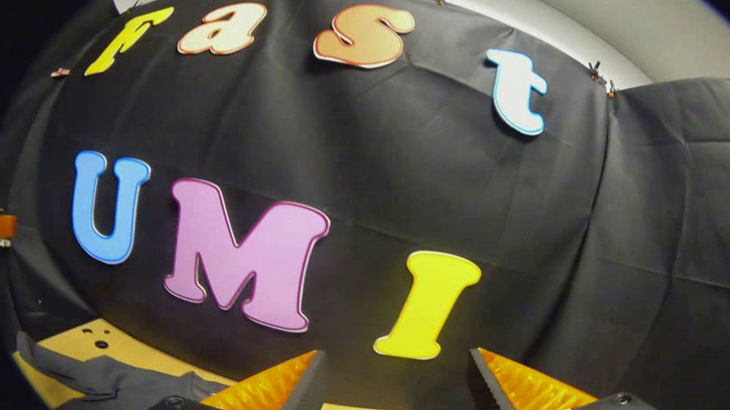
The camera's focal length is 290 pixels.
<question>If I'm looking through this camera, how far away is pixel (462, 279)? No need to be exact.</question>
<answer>56 cm</answer>
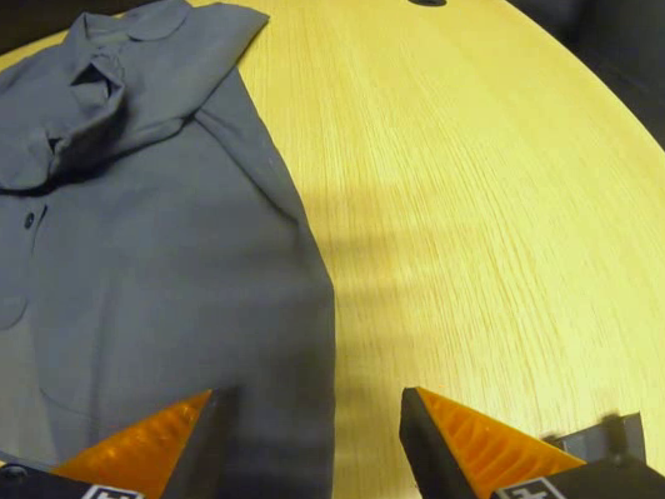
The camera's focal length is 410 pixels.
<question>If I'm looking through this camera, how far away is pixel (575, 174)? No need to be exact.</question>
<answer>26 cm</answer>
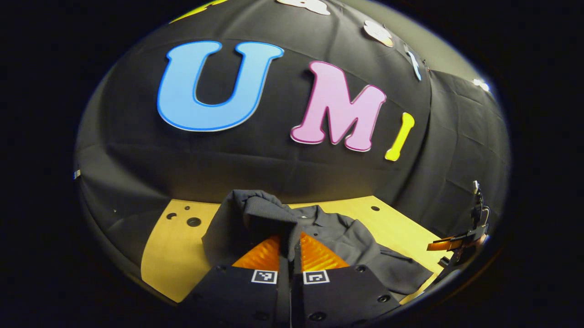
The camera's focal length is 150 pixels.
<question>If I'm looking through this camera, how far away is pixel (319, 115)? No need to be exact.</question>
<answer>40 cm</answer>
